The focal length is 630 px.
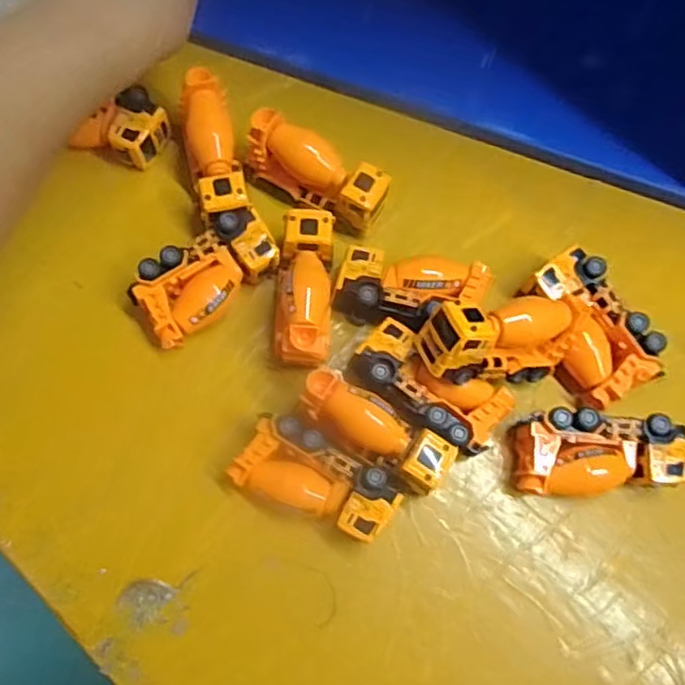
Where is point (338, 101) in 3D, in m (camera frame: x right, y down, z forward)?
(-0.006, -0.189, 0.519)

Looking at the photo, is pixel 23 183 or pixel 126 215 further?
pixel 126 215

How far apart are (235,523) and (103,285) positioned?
0.20 m

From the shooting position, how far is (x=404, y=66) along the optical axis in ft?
1.76

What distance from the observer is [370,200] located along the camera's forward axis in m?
0.44

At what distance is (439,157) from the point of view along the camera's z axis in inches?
20.24

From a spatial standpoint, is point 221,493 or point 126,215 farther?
point 126,215

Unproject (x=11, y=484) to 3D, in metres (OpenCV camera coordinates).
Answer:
(-0.223, 0.095, 0.402)

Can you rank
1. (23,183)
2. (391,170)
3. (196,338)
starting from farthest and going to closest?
(391,170) → (196,338) → (23,183)

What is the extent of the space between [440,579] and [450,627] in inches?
1.20

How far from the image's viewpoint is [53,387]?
428 mm

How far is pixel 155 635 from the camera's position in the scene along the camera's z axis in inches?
15.04

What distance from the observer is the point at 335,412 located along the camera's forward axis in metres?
0.39

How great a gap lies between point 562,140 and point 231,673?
0.46 m

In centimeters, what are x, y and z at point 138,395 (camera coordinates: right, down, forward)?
(-14.4, 3.8, 43.2)

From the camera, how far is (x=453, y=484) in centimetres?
43.4

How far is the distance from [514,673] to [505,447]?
14.4 centimetres

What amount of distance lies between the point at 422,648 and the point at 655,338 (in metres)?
0.25

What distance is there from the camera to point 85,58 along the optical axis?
1.085 feet

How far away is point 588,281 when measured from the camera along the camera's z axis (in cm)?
45.0

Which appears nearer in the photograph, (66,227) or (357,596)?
(357,596)

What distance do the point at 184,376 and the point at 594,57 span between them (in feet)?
1.34

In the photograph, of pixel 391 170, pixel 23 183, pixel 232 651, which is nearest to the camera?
pixel 23 183
